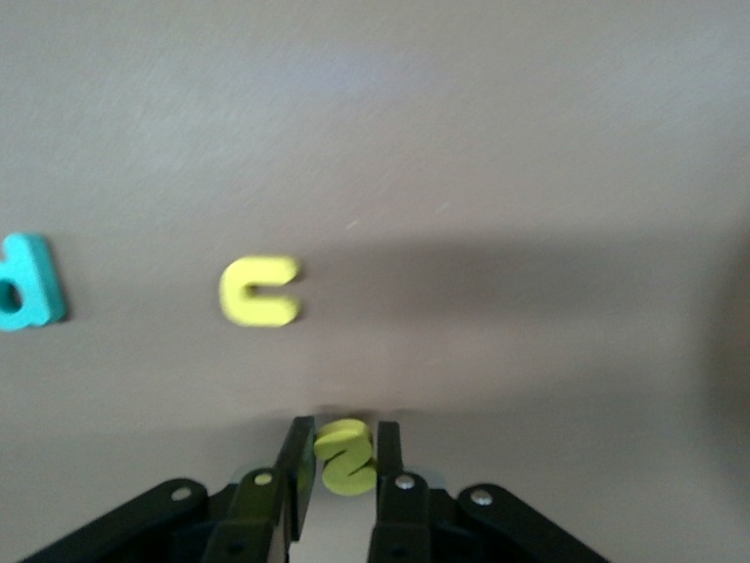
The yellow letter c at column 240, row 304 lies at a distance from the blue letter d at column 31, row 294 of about 7.1 cm.
